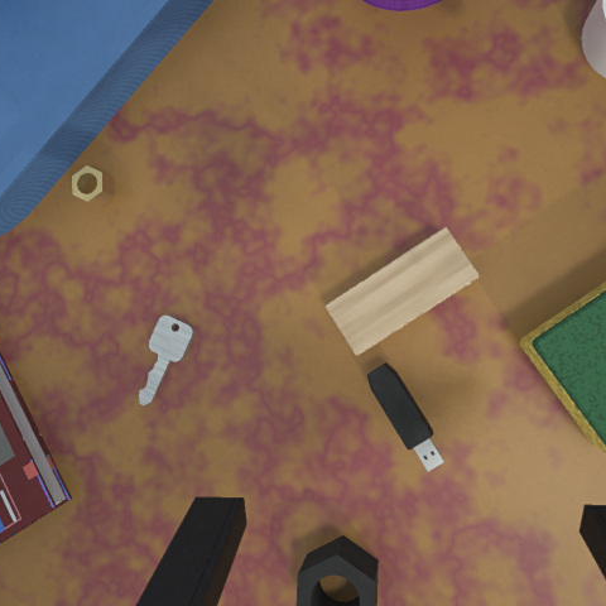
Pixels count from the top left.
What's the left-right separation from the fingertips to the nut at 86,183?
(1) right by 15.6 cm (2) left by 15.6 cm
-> (2)
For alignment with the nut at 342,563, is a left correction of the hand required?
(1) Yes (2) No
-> (1)
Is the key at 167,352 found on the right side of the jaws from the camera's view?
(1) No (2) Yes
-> (1)
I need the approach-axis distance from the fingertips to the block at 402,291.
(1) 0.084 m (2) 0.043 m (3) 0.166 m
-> (1)
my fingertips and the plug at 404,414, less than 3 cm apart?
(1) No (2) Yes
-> (1)
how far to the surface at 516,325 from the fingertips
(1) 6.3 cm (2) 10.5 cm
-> (2)
